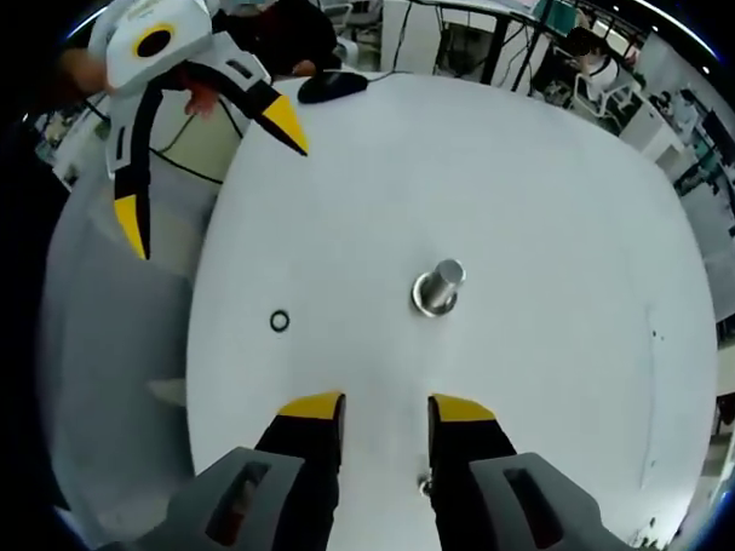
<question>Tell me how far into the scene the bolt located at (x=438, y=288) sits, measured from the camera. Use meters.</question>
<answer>approximately 0.160 m</answer>
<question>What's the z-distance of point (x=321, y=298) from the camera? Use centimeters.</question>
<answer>approximately 21.2 cm</answer>
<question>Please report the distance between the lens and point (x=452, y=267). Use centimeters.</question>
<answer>approximately 15.0 cm</answer>
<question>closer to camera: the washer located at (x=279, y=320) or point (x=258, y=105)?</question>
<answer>point (x=258, y=105)</answer>
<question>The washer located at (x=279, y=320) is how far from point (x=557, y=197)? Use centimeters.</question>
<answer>approximately 35.0 cm</answer>
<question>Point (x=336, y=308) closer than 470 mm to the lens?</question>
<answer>yes</answer>
